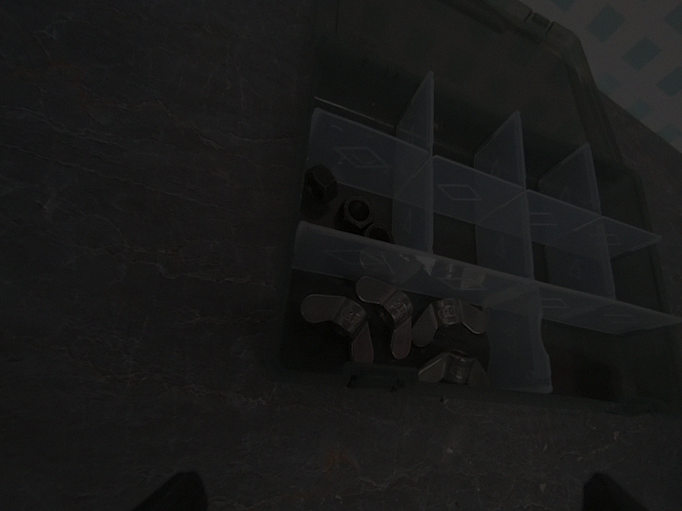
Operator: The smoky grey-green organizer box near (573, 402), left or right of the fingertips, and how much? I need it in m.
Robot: 0.116 right
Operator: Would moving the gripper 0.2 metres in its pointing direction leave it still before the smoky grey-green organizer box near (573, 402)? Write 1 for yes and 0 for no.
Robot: 0
